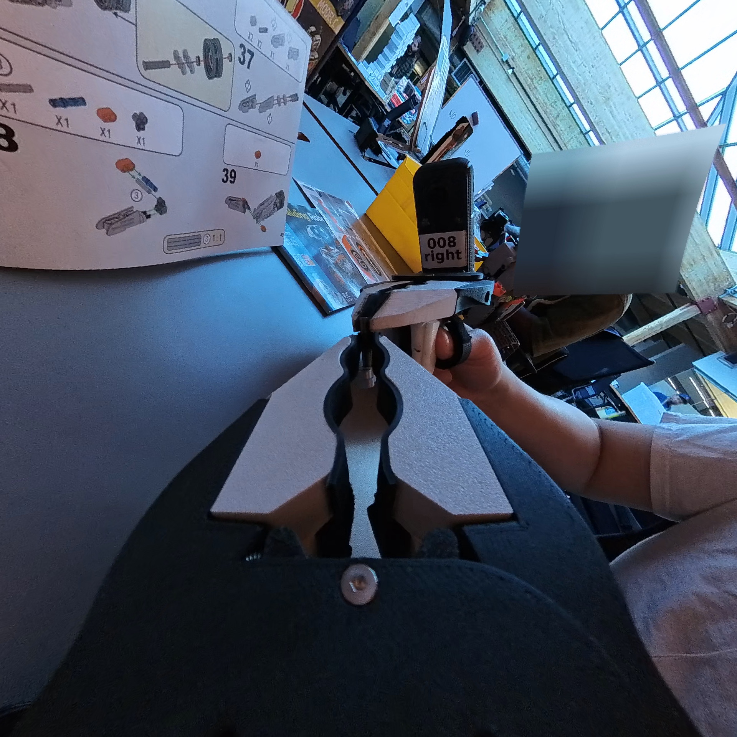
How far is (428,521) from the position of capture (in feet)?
0.218

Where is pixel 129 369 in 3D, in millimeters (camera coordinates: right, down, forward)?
(-97, 1, 125)

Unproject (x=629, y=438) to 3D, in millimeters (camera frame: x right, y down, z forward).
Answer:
(302, 80, 357)

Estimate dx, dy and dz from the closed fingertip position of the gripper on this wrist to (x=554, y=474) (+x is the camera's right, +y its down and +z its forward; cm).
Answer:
(22.3, 14.1, 21.6)

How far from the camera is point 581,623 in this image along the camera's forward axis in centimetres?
4.9

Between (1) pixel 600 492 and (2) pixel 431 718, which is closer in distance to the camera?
(2) pixel 431 718

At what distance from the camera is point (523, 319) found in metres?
1.018

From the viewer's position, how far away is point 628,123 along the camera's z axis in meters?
4.599

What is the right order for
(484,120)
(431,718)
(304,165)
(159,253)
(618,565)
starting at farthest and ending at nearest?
(484,120), (304,165), (618,565), (159,253), (431,718)

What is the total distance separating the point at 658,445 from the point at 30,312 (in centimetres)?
50.1

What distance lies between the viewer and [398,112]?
3.400 meters

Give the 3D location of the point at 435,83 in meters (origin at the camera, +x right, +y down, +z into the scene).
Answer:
(0.231, -0.977, 1.061)

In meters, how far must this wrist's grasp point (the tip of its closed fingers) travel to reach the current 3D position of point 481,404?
0.190

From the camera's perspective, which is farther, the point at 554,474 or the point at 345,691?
the point at 554,474

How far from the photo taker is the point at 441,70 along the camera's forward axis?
1074 mm

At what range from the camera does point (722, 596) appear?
0.843ft

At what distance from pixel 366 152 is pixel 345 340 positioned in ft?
3.329

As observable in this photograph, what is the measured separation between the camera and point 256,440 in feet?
0.268

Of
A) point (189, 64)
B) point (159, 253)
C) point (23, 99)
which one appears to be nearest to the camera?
point (23, 99)

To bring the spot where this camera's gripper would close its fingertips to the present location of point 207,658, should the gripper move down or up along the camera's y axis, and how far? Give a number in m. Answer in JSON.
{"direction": "down", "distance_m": 0.054}

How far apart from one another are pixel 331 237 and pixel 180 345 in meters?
0.246

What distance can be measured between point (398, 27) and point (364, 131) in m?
5.147

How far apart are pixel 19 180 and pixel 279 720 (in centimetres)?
15.8

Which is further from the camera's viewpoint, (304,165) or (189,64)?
(304,165)

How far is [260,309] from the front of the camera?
0.202 metres

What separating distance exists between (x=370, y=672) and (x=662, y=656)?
0.383 meters

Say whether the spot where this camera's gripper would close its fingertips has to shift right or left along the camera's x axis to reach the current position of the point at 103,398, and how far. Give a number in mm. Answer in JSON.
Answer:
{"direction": "left", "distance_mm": 97}
